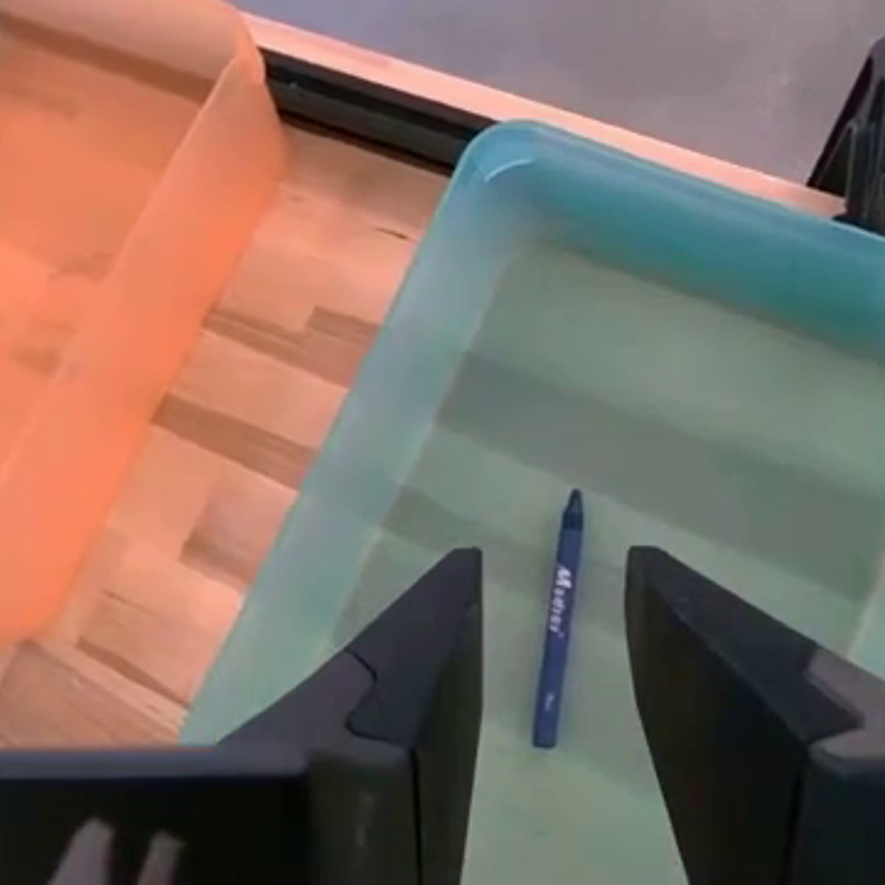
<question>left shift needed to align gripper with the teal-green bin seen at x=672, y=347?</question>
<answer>No</answer>
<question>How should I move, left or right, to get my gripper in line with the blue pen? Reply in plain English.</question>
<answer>Horizontally, the blue pen is offset from the gripper to the right.</answer>
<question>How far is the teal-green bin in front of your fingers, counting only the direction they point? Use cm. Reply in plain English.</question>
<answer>Counting only the direction the gripper points, the teal-green bin is ahead of the jaw tips by 19.7 cm.</answer>
